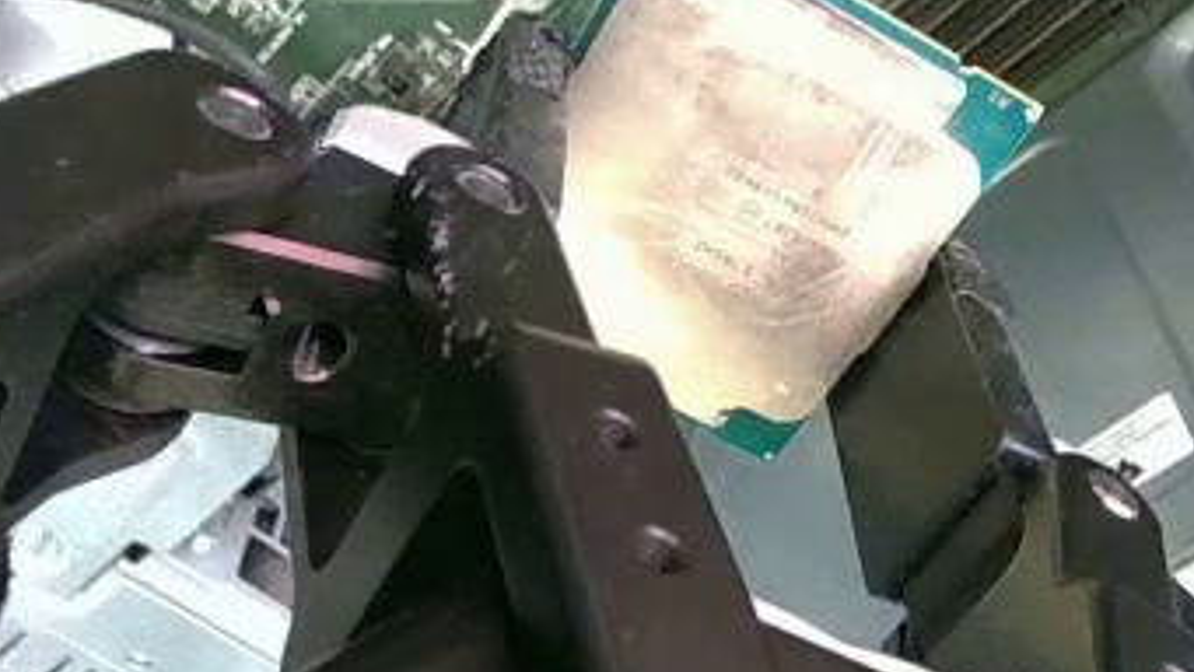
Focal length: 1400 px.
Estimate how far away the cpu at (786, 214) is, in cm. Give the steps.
True size ≈ 4.2 cm
Edge pixels: (573, 86), (912, 289)
Size in the image = sqrt((912 - 573)^2 + (289 - 86)^2) = 395 px
Depth = focal length * true size / size in the image = 1400 * 4.2 / 395 = 14.9 cm
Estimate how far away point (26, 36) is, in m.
0.34
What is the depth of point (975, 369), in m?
0.14
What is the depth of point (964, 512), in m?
0.13
